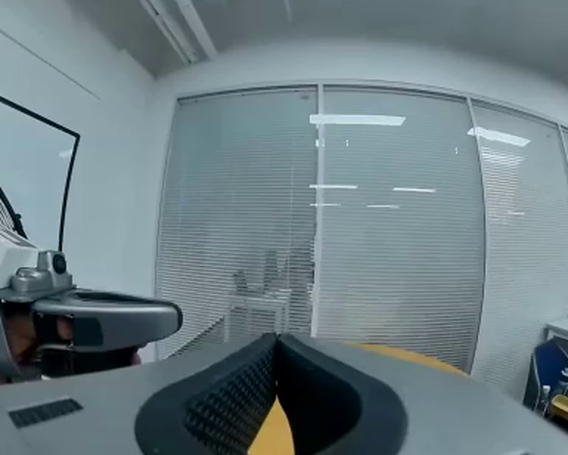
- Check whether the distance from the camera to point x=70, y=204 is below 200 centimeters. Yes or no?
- yes
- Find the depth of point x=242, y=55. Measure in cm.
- roughly 153 centimeters
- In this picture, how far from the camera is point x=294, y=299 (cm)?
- roughly 139 centimeters
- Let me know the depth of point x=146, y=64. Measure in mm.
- roughly 1497 millimeters
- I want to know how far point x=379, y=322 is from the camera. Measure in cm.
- roughly 130 centimeters
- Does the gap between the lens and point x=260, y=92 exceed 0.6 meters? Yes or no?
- yes
